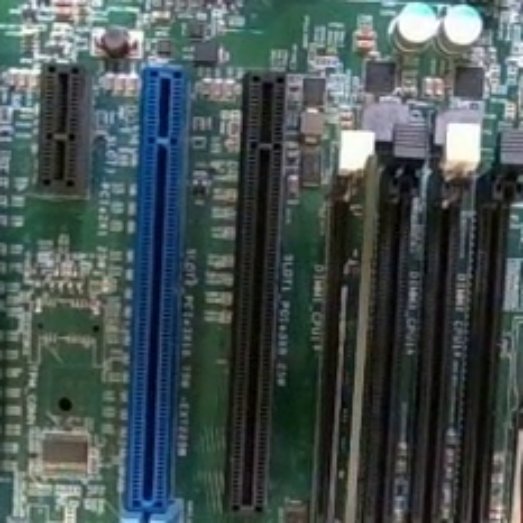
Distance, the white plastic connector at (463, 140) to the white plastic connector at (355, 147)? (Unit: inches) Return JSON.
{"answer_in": 0.8}
